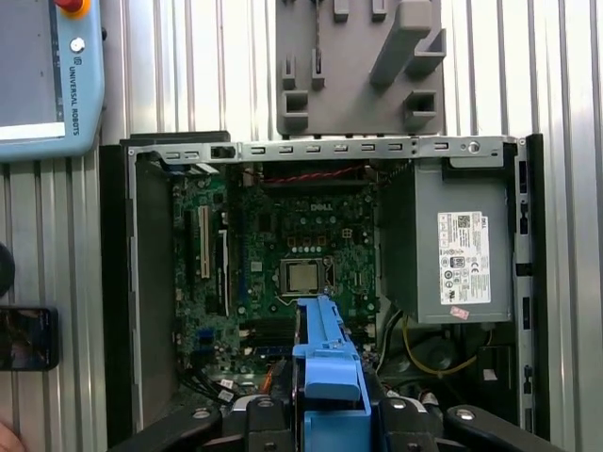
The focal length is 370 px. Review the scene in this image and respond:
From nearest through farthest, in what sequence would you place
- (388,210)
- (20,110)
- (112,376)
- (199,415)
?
(199,415)
(112,376)
(388,210)
(20,110)

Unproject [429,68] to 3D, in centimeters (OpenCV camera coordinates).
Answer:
(15.6, -19.8, 45.3)

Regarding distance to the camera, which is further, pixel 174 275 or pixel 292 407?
pixel 174 275

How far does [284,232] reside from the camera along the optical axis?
45.2 centimetres

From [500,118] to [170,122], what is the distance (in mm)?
419

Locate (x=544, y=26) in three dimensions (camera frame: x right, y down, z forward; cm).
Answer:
(30.8, -25.9, 46.9)

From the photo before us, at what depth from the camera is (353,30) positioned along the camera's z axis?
0.462 m

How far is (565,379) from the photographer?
47.0 cm

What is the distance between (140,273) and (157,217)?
86 mm

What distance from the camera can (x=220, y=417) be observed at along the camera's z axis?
10.4cm

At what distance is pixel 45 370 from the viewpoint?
45.6cm

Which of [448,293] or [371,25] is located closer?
[448,293]

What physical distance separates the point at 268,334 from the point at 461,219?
10.02 inches

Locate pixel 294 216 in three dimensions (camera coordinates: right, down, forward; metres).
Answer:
(-0.009, -0.017, 0.452)

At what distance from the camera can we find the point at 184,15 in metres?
0.470

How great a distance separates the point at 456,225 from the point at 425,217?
0.089 feet

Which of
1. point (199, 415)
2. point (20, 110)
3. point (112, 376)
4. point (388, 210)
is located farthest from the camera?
point (20, 110)

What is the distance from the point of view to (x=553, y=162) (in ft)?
1.538

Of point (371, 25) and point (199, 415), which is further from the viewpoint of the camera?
point (371, 25)

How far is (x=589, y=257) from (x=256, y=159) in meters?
0.446

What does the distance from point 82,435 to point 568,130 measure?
73.0cm

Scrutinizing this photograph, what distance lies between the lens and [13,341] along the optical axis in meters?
0.455

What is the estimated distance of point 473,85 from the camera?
47.0 centimetres
